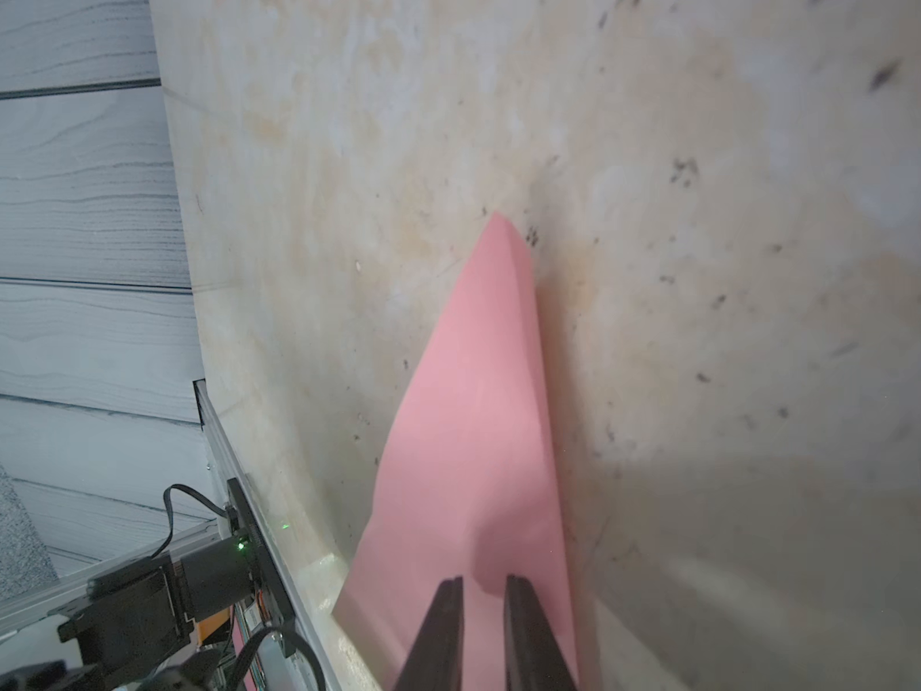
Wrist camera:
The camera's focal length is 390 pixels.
Q1. How far laterally do the gripper fingers have to travel to be aligned with the thin pink paper sheet at pixel (x=467, y=418)?
A1. The lateral offset of the thin pink paper sheet at pixel (x=467, y=418) from the gripper fingertips is 6 millimeters to the left.

Q2. How much approach distance remains between the fingertips and the thin pink paper sheet at pixel (x=467, y=418)?
A2. Only counting the approach direction, the thin pink paper sheet at pixel (x=467, y=418) is forward of the fingertip plane by 26 millimeters.

